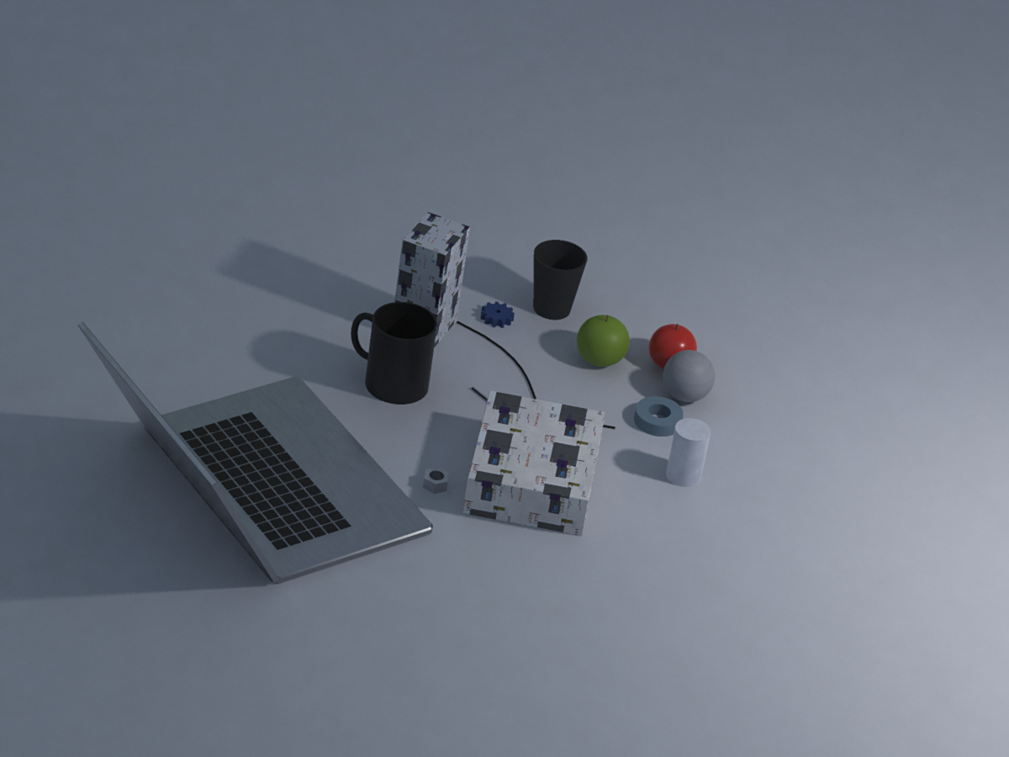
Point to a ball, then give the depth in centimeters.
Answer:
(689, 376), 417.5 centimeters

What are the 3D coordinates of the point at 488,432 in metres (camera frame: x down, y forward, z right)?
(0.073, 4.010, -0.022)

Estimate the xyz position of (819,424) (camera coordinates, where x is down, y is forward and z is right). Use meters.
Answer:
(0.065, 4.221, 0.445)

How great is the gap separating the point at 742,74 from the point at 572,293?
807 mm

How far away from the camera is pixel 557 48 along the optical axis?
4.957 metres

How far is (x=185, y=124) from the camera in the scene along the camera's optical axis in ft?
15.205

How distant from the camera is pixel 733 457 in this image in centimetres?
413.6

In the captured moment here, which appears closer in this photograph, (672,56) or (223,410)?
(223,410)

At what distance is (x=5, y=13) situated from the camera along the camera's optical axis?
482.7cm

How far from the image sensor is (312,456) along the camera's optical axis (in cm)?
400.4

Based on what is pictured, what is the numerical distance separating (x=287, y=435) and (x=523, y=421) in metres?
0.319

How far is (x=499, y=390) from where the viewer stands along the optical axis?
4.191 m

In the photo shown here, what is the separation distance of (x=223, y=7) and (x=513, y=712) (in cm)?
168.7

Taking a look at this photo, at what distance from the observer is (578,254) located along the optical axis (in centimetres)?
433.2

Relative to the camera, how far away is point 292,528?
12.725 ft

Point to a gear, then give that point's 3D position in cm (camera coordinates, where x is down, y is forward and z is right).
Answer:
[497,314], at (-9.2, 431.3, -1.0)

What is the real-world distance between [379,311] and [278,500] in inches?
13.60

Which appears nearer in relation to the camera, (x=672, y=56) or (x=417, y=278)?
(x=417, y=278)

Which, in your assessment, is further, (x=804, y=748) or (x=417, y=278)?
(x=417, y=278)
